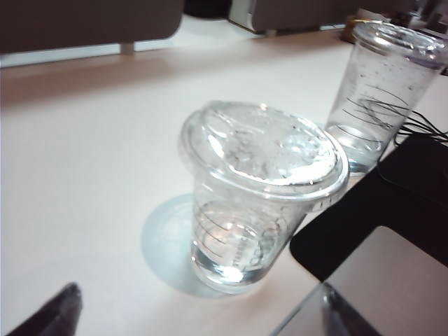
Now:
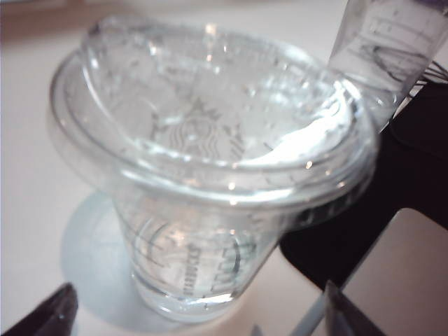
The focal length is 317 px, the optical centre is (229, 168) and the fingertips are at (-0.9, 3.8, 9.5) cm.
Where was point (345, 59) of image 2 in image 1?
[342, 115]
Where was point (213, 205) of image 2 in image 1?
[255, 197]
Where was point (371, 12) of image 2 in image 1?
[361, 82]
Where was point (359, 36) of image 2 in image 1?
[353, 98]
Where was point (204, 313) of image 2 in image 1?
[238, 288]
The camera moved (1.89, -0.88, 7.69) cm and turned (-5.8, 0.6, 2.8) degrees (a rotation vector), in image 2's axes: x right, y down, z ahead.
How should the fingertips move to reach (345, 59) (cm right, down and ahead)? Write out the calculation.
Same point in image 1: (342, 115)
Lens distortion: small
Without the rotation = (342, 115) rotated by (5.8, -0.6, -2.8) degrees = (337, 76)
Parallax in y = 76 - 59 = 17 px
Pixels from centre = 76 - 168 = -92 px
Depth = (focal length × move down - pixels from centre × move ahead) / parallax = (317 × (-0.88) - (-92) × 7.69) / 17 = (-278.96 - (-707.48)) / 17 = 428.52 / 17 = 25.2 cm
Right of the camera = (x - centre x) × depth / focal length = (345 - 229) × 25.2 / 317 = 9.2 cm
Down from the camera = (y - centre y) × depth / focal length = (59 - 168) × 25.2 / 317 = -8.7 cm
Offset = (right, down, depth) - fingertips = (9.2, -8.7, 25.2) - (-0.9, 3.8, 9.5) = (10.1, -12.5, 15.7) cm
Between the fingers? no
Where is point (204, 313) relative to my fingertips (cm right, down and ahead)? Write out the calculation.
Same point in image 1: (238, 288)
Lens distortion: small
Without the rotation = (238, 288) rotated by (5.8, -0.6, -2.8) degrees = (239, 252)
Parallax in y = 252 - 313 = -61 px
Pixels from centre = 252 - 168 = 84 px
Depth = (focal length × move down - pixels from centre × move ahead) / parallax = (317 × (-0.88) - 84 × 7.69) / (-61) = (-278.96 - 645.96) / (-61) = -924.92 / (-61) = 15.2 cm
Right of the camera = (x - centre x) × depth / focal length = (204 - 229) × 15.2 / 317 = -1.2 cm
Down from the camera = (y - centre y) × depth / focal length = (313 - 168) × 15.2 / 317 = 7.0 cm
Offset = (right, down, depth) - fingertips = (-1.2, 7.0, 15.2) - (-0.9, 3.8, 9.5) = (-0.3, 3.2, 5.7) cm
Between the fingers? no
